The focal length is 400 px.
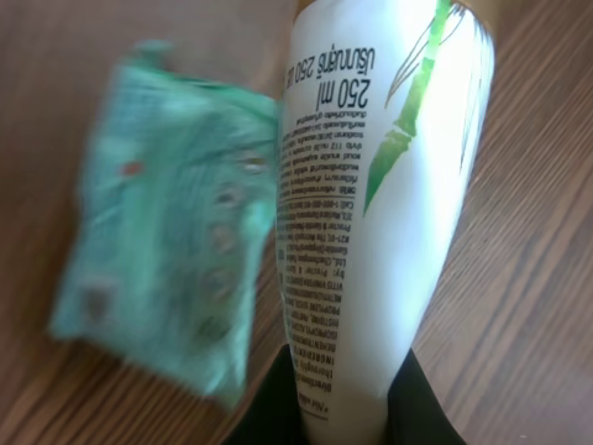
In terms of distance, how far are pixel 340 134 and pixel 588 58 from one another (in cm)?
19.8

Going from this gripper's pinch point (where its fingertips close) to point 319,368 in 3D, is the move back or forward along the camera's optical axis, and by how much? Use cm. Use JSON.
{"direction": "back", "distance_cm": 2.4}

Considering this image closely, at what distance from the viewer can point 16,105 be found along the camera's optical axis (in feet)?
0.556

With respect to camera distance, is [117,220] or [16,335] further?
[16,335]

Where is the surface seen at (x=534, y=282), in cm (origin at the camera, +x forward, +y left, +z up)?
(21.2, -13.3, -3.3)

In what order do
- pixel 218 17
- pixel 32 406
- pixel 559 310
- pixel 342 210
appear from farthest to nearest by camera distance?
pixel 559 310, pixel 32 406, pixel 218 17, pixel 342 210

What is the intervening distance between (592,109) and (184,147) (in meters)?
0.204

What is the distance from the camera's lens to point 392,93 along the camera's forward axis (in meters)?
0.067

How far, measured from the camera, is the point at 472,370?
0.714ft

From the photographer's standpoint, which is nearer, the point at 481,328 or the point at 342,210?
the point at 342,210

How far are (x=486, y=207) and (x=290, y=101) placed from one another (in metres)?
0.157

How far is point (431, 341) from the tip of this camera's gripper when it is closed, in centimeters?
13.7

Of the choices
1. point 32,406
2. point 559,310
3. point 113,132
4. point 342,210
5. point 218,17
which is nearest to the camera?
point 342,210

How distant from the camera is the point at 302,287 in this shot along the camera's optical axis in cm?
7.4

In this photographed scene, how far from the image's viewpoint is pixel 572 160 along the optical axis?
200 millimetres

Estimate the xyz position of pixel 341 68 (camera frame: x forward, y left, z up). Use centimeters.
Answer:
(6.9, -0.8, 2.7)

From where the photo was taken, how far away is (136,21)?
0.551ft

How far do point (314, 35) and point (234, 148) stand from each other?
8.2 centimetres

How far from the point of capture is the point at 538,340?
0.219 meters

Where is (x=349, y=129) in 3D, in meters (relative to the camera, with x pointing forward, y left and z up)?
(0.069, -0.009, 0.016)

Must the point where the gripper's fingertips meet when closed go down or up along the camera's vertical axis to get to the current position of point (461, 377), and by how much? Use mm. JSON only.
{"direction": "down", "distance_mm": 54}

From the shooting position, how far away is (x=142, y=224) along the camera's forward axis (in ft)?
0.510

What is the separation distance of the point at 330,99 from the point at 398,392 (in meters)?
0.052

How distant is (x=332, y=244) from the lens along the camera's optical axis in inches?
2.75

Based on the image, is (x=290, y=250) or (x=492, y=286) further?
(x=492, y=286)

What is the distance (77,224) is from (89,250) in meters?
0.027

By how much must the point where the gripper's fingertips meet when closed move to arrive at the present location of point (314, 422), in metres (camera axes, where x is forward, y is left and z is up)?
(-0.023, 0.005, -0.002)
